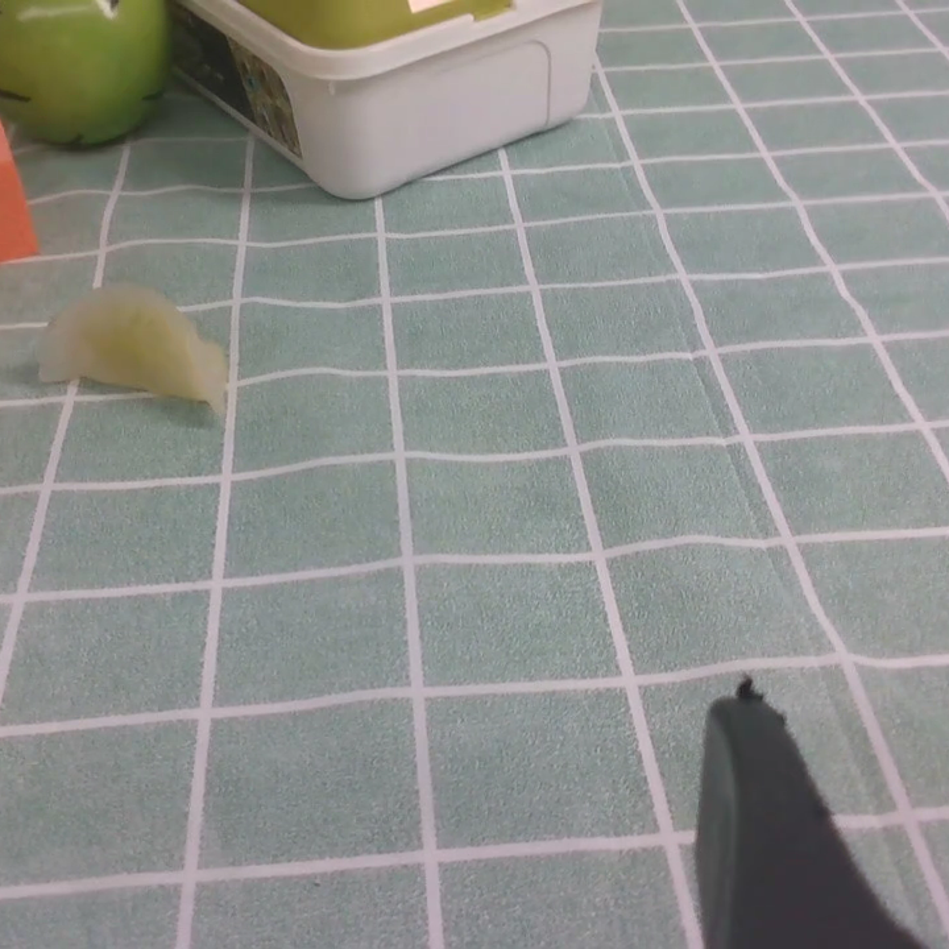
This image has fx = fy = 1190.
Question: Teleop here, how wide is the dumpling @ x=117, y=340 so I can set the jaws in metres? Round it.
Answer: 0.03

Question: Can you estimate how long the dumpling @ x=117, y=340 is in metres? Round it.
Answer: 0.05

Question: Guess how far the dumpling @ x=117, y=340 is from the lens. (in metres) Round it.
Answer: 0.35

